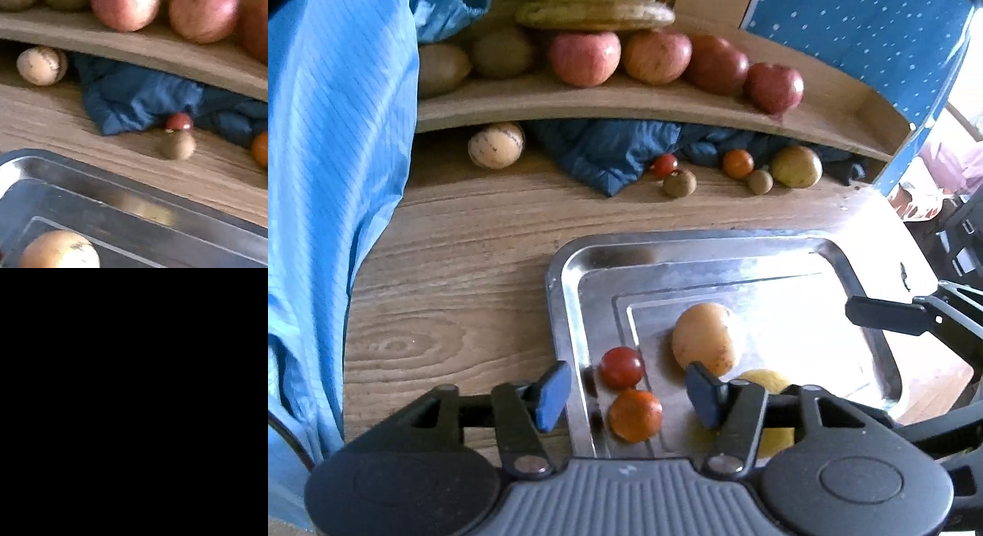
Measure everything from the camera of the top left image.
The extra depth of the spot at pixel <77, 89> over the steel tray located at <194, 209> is 13.0 centimeters.
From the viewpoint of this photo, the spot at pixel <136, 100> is 33.4 centimeters away.
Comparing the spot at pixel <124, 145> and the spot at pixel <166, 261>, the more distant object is the spot at pixel <124, 145>.
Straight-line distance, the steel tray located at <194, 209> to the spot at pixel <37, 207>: 11.7 centimeters.
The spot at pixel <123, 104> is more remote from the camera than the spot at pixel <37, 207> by 7.6 centimeters.
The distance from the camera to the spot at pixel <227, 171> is 31.9 centimeters.
